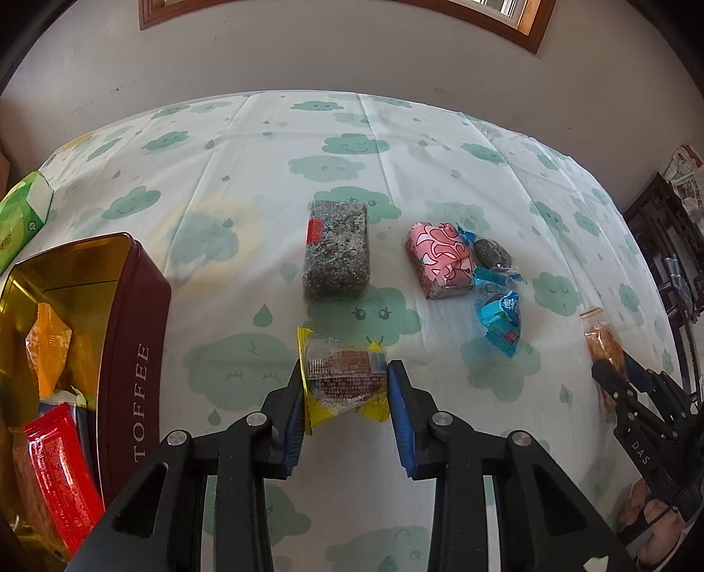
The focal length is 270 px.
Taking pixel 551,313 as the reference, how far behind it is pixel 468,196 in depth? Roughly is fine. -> 51 mm
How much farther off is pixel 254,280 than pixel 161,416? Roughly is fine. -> 47 mm
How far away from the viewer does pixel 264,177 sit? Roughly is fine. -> 208 mm
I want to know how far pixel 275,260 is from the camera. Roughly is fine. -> 170 mm
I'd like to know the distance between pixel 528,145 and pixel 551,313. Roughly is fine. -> 378 mm
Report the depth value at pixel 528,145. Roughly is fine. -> 358 mm
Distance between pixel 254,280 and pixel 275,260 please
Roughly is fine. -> 19 mm
